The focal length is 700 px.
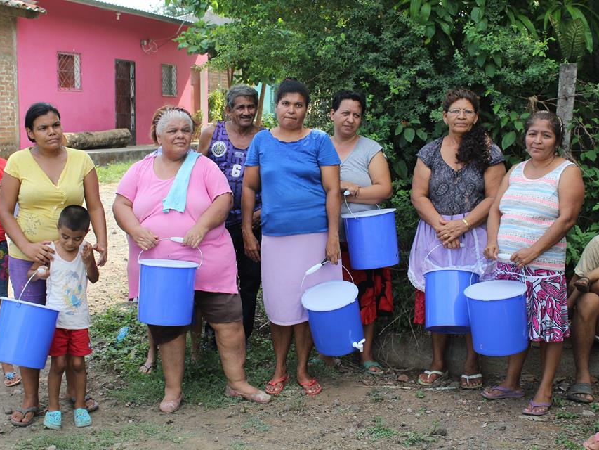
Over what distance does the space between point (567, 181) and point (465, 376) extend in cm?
135

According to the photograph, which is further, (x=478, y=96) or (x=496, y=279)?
(x=478, y=96)

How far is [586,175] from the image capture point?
456 cm

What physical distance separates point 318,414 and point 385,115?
2.11 m

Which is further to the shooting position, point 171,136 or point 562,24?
point 562,24

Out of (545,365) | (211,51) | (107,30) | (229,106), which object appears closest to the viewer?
(545,365)

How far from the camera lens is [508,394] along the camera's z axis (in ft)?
13.3

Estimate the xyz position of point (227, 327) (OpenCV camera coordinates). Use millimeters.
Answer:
(-419, 598, 4100)

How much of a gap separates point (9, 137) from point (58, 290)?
423 inches

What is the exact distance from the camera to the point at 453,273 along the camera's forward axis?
389 centimetres

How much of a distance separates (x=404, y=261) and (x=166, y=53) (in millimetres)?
15034

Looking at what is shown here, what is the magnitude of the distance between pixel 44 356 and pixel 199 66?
612 inches

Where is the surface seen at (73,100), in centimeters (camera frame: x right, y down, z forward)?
(-496, -273, 1536)

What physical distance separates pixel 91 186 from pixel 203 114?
16.5 metres

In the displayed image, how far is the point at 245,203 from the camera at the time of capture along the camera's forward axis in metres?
4.25

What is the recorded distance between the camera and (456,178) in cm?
414

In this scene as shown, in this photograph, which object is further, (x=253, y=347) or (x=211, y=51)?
(x=211, y=51)

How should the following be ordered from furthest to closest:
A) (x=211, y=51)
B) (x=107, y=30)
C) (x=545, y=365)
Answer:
1. (x=107, y=30)
2. (x=211, y=51)
3. (x=545, y=365)

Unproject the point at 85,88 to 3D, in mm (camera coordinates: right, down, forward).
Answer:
(-4812, -3068, 15733)

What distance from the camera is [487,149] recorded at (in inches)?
162

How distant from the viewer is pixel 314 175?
410cm

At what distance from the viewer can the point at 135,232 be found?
3.88 m

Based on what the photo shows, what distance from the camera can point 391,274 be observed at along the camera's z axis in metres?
5.06
